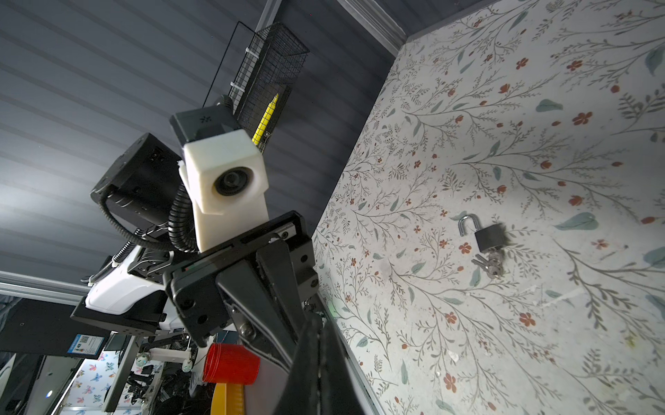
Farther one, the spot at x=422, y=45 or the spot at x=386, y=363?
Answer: spot at x=422, y=45
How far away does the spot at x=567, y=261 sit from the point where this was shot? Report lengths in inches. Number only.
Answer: 10.0
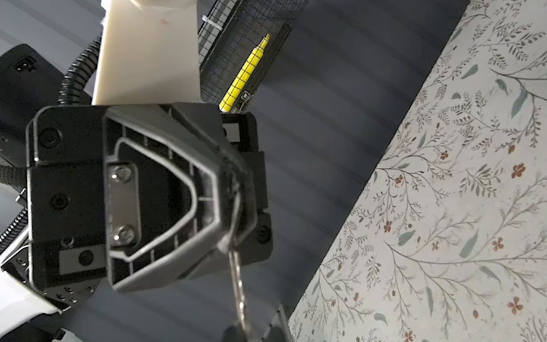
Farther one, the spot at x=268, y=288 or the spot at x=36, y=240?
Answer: spot at x=268, y=288
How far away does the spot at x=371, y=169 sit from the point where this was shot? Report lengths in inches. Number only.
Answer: 31.1
